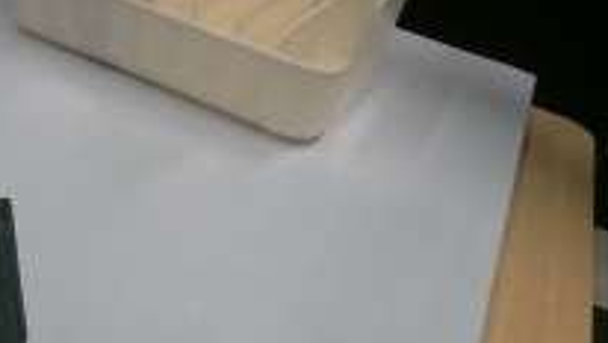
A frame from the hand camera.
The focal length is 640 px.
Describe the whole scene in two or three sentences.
A cream-coloured container with thin dividers inside stands on a large white sheet, near the top of the view. The sheet covers most of a light wooden surface, whose rounded edge shows at the right. The background beyond is mostly black, and part of a dark object pokes in at the left edge.
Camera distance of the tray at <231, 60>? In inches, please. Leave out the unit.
13.6
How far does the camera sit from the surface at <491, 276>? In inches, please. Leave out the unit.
12.2
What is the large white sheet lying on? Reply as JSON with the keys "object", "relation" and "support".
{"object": "white sheet", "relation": "on", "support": "light wooden surface"}
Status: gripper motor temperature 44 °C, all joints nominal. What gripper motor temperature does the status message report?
The status message reports a gripper motor temperature of 44 °C.
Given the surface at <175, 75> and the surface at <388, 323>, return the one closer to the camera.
surface at <388, 323>
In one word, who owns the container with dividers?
Unknown
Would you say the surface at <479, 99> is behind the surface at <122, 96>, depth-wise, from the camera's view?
Yes.
